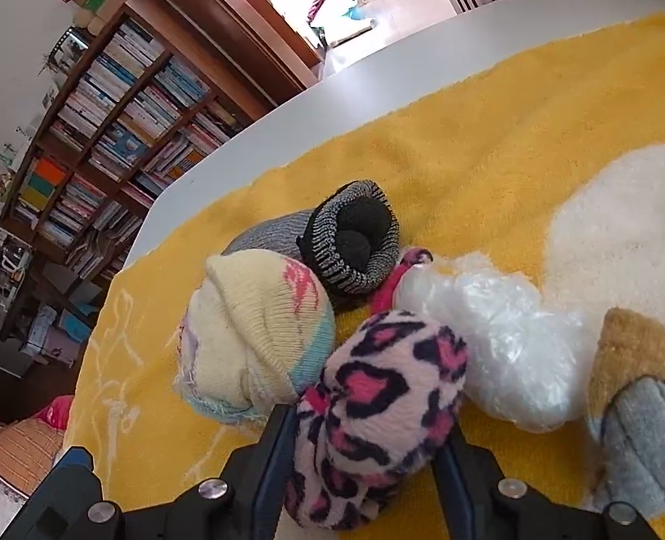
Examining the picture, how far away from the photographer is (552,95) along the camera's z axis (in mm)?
166

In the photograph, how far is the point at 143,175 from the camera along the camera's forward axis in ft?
5.343

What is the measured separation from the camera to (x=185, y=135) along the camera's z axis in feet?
4.890

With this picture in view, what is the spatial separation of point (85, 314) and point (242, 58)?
199.5cm

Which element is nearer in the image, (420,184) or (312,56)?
(420,184)

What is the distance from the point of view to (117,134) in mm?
1443

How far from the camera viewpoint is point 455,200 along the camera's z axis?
16.8 centimetres

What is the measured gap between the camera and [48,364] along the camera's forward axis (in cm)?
256.4

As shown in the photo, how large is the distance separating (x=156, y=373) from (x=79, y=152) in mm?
1742

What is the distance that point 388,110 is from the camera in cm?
27.4

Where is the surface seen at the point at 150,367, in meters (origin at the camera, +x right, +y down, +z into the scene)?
(-0.142, 0.071, 0.269)

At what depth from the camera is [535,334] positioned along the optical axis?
9.4 centimetres

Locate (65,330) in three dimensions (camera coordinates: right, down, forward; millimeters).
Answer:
(-2202, 414, 2575)

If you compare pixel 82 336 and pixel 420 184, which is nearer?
pixel 420 184

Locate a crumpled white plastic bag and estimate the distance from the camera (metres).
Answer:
[507, 340], 0.094 metres

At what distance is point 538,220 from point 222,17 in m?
1.557

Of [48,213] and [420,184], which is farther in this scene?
[48,213]

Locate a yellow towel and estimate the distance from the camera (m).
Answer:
[494, 139], 0.182 m

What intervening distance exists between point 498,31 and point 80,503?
396mm
